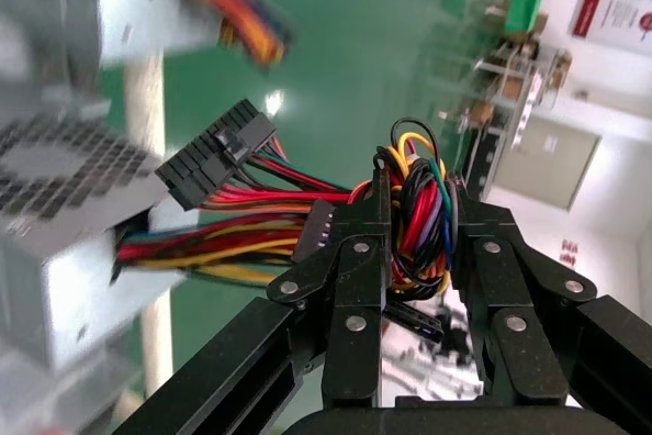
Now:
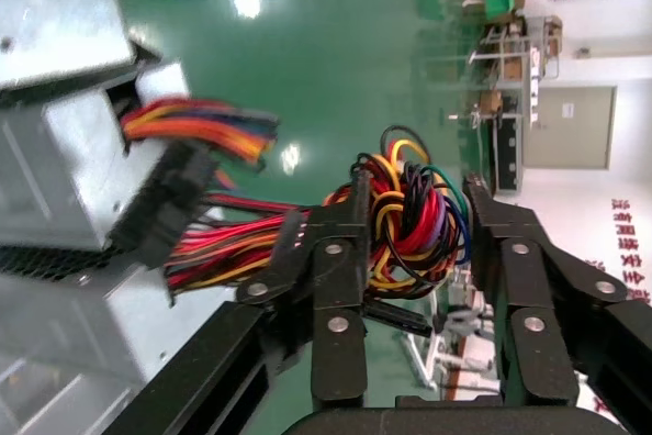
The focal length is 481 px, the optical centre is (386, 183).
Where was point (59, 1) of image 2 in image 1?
out of view
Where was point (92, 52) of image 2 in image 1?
out of view
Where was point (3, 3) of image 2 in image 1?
out of view
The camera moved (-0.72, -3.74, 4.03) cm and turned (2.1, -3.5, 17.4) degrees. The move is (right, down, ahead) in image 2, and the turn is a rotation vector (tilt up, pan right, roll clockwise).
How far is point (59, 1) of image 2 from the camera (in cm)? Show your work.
Match in image 1: out of view, so can't triangulate
Estimated depth ~ 17.2 cm
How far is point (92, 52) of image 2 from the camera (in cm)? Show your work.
Match in image 1: out of view, so can't triangulate
Estimated depth ~ 18.5 cm
